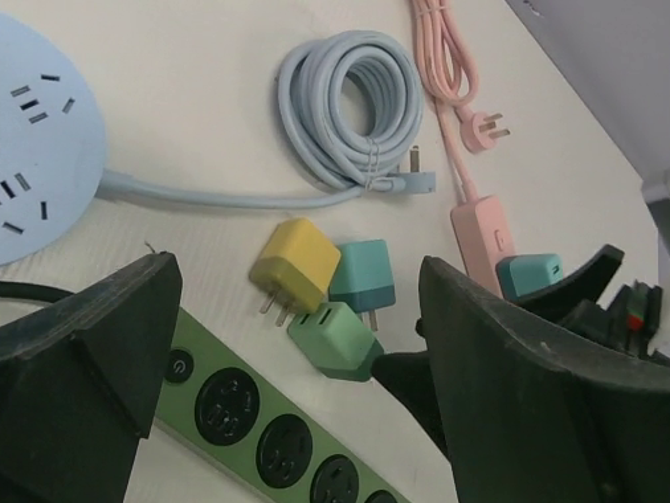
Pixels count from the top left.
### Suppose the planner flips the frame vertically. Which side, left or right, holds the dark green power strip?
Left

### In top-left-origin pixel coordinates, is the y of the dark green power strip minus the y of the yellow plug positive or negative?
Positive

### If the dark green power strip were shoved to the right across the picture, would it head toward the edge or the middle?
The middle

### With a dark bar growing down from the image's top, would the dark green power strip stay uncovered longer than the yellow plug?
Yes

